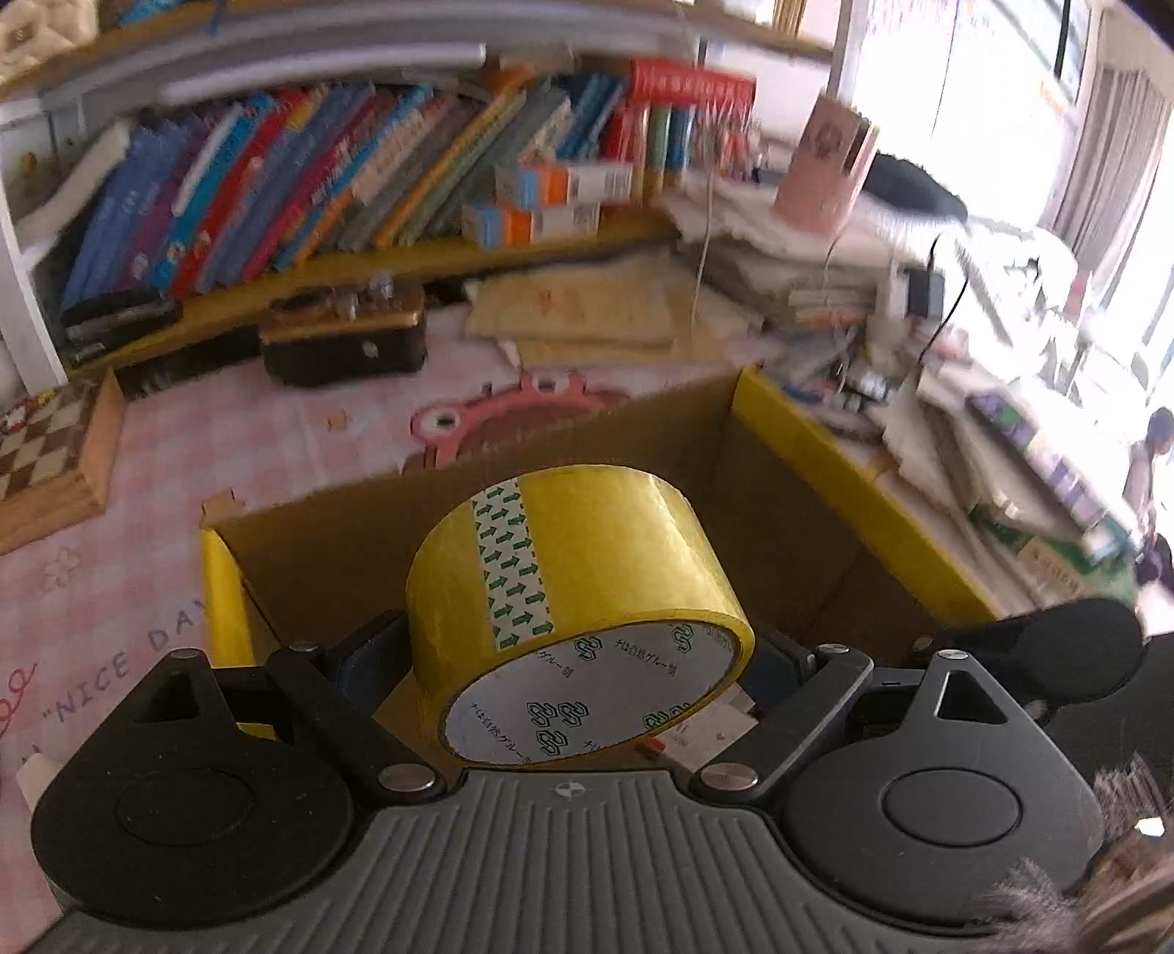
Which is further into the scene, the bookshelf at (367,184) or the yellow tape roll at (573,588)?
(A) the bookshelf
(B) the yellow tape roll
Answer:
(A) the bookshelf
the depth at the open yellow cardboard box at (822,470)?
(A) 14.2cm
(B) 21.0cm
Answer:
(B) 21.0cm
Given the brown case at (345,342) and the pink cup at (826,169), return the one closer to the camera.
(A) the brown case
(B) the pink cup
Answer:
(A) the brown case
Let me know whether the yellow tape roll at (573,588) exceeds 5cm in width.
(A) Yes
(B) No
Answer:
(A) Yes
